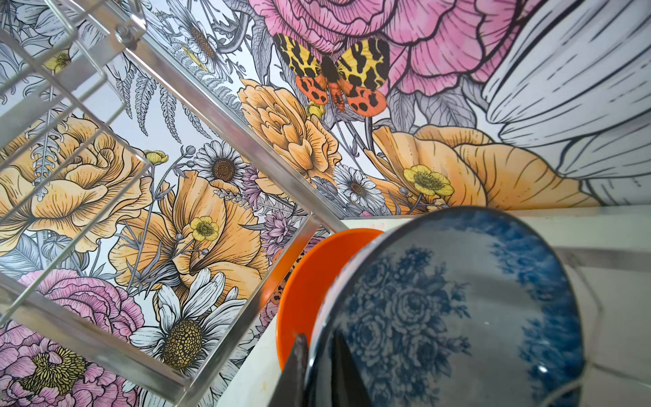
depth reading for the orange bowl near [315, 273]: 14.5 cm.
